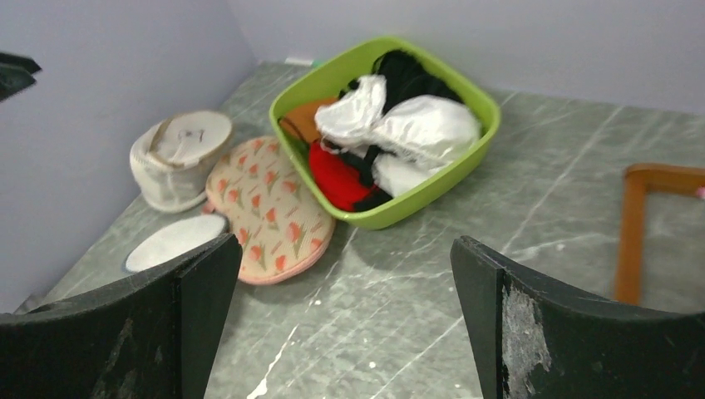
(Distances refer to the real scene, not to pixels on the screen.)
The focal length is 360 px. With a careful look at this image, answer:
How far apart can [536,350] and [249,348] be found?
477mm

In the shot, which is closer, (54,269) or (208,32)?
(54,269)

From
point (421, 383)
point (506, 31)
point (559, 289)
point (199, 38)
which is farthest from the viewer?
point (199, 38)

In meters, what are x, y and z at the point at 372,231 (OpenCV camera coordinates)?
(0.019, 0.049, 0.531)

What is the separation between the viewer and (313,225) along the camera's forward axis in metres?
0.503

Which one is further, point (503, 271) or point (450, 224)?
point (450, 224)

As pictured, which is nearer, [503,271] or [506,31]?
[503,271]

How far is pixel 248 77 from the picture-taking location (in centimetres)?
89.5

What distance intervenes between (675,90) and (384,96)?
385mm

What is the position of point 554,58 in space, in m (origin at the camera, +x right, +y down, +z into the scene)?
(0.288, -0.205, 0.526)

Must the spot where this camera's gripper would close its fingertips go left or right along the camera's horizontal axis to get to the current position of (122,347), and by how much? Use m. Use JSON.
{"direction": "left", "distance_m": 0.044}

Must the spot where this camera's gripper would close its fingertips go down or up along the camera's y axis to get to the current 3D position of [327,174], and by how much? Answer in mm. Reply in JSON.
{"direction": "up", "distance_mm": 53}

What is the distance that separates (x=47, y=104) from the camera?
62.8cm

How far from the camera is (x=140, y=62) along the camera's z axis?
718 millimetres

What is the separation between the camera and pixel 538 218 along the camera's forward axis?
0.464 metres

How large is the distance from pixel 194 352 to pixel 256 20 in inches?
34.54

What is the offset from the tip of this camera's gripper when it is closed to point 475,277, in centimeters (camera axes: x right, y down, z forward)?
(4.4, 0.7, -3.2)

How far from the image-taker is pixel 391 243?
510 mm

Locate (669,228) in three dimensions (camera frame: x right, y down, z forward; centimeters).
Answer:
(35.3, 3.5, 40.6)

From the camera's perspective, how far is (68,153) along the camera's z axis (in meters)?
0.658

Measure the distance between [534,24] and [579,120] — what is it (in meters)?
0.153

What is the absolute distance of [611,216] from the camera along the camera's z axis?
1.432 ft

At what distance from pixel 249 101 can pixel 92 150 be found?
32.5cm

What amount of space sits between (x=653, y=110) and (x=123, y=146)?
0.925 m

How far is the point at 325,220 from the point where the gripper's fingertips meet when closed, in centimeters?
36.5

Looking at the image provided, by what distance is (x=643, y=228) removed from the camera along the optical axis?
0.414m

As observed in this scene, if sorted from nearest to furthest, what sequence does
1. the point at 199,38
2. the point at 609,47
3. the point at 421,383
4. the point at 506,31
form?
the point at 421,383 → the point at 609,47 → the point at 506,31 → the point at 199,38
